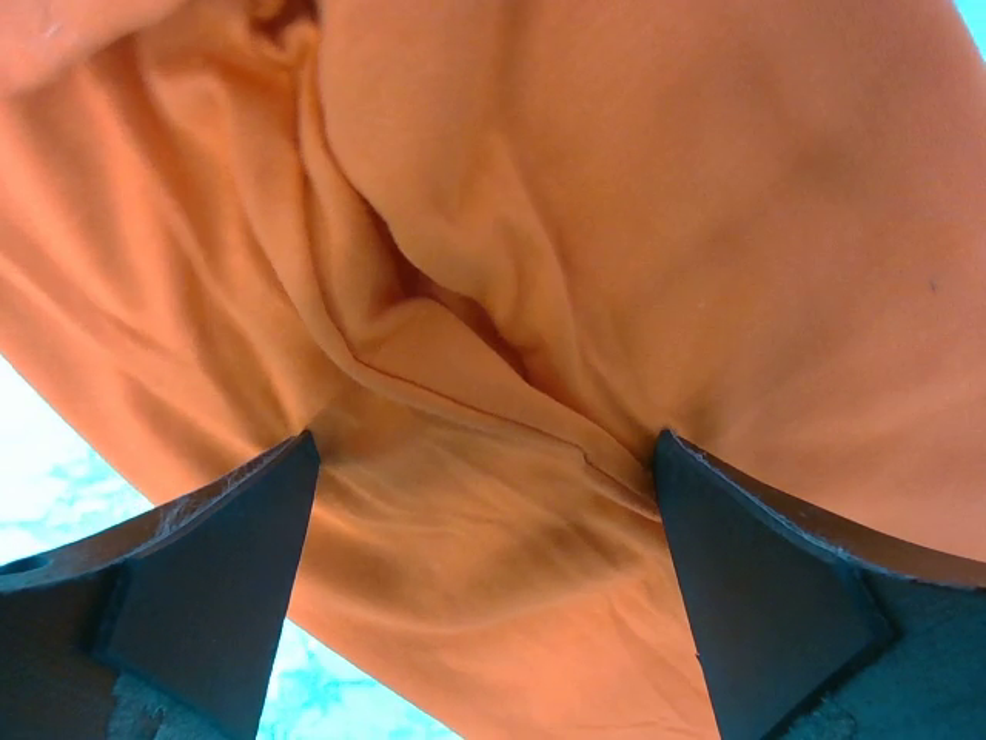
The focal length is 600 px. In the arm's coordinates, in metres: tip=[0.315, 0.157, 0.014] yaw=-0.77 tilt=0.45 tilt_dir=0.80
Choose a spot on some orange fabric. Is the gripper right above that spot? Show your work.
Orange fabric: at (484, 242)
Spot straight below the gripper: (482, 455)
Gap right in the picture ≈ 0.001 m
Gap up in the picture ≈ 0.054 m
Picture right, in the arm's axes = (cos(yaw), sin(yaw)) = (cos(-0.77), sin(-0.77)) = (0.718, -0.696)
Picture up, in the arm's axes = (-sin(yaw), cos(yaw)) = (0.696, 0.718)
Move = gap right × picture right + gap up × picture up = 0.001 × (0.718, -0.696) + 0.054 × (0.696, 0.718) = (0.038, 0.038) m
Goal = tip + move = (0.315, 0.157) + (0.038, 0.038) = (0.353, 0.195) m
Distance to move = √(0.038² + 0.038²) = 0.054 m
Lined up (within 0.02 m)? 0.054 ≥ 0.02, so no
